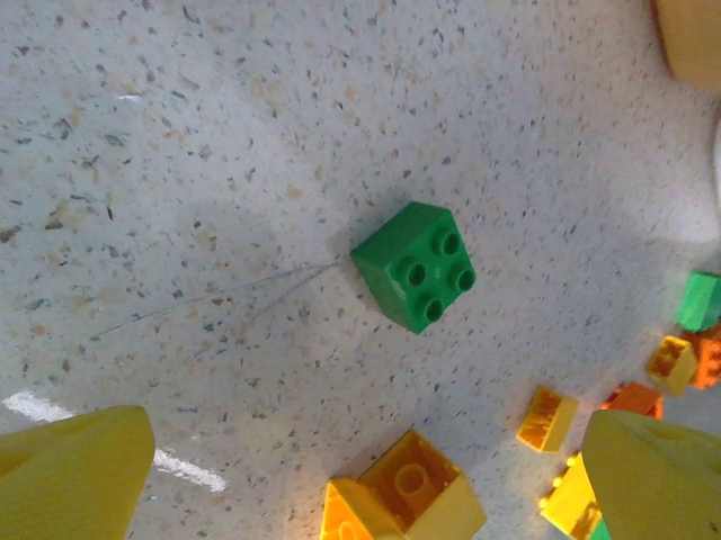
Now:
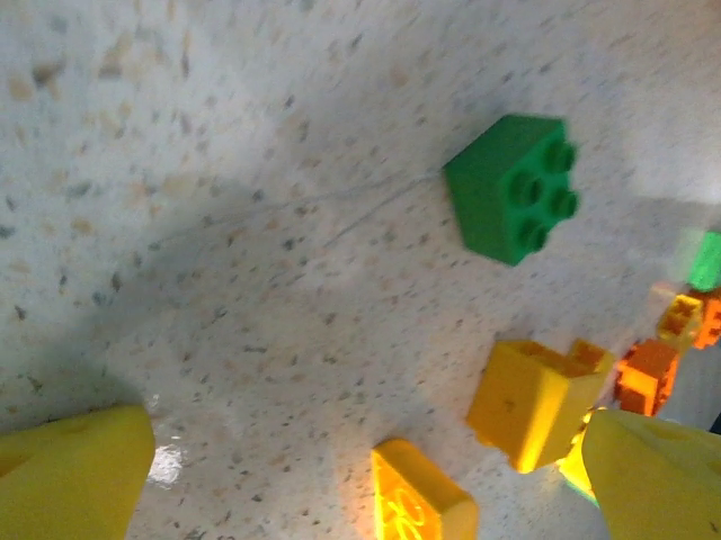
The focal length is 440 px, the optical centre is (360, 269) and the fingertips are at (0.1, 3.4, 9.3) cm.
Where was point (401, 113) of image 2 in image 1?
[301, 217]
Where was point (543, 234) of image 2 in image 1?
[439, 306]
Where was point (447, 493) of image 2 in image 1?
[381, 525]
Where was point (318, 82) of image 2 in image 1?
[220, 207]
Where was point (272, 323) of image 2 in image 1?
[200, 388]
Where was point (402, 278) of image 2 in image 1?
[323, 345]
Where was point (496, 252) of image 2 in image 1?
[404, 321]
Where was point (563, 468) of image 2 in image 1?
[547, 512]
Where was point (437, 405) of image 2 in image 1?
[379, 452]
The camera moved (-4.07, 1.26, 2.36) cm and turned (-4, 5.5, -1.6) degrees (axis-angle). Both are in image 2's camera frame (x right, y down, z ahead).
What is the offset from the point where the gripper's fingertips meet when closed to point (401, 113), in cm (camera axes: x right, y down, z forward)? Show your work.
Same point in image 1: (301, 217)
Lens distortion: small
Corrected for the turn = (301, 217) rotated by (4, -5.5, 1.6) degrees = (258, 182)
Parallax in x = 258 - 401 = -143 px
Pixels from centre = 258 - 360 = -102 px
Depth = (focal length * move right - pixels from centre * move ahead) / parallax = (440 * (-4.07) - (-102) * 2.36) / (-143) = (-1790.8 - (-240.72)) / (-143) = -1550.08 / (-143) = 10.8 cm
Right of the camera = (x - centre x) * depth / focal length = (401 - 360) * 10.8 / 440 = 1.0 cm
Down from the camera = (y - centre y) * depth / focal length = (113 - 269) * 10.8 / 440 = -3.8 cm
From the fingertips = (right, down, depth) - fingertips = (1.0, -3.8, 10.8) - (0.1, 3.4, 9.3) = (0.9, -7.2, 1.5) cm
Is that point where the fingertips would close? no
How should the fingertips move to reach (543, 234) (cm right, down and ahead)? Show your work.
Same point in image 1: (439, 306)
Lens distortion: small
Corrected for the turn = (439, 306) rotated by (4, -5.5, 1.6) degrees = (395, 276)
Parallax in x = 395 - 543 = -148 px
Pixels from centre = 395 - 360 = 35 px
Depth = (focal length * move right - pixels from centre * move ahead) / parallax = (440 * (-4.07) - 35 * 2.36) / (-148) = (-1790.8 - 82.6) / (-148) = -1873.4 / (-148) = 12.7 cm
Right of the camera = (x - centre x) * depth / focal length = (543 - 360) * 12.7 / 440 = 5.3 cm
Down from the camera = (y - centre y) * depth / focal length = (234 - 269) * 12.7 / 440 = -1.0 cm
From the fingertips = (right, down, depth) - fingertips = (5.3, -1.0, 12.7) - (0.1, 3.4, 9.3) = (5.2, -4.4, 3.4) cm
Is that point where the fingertips would close? no
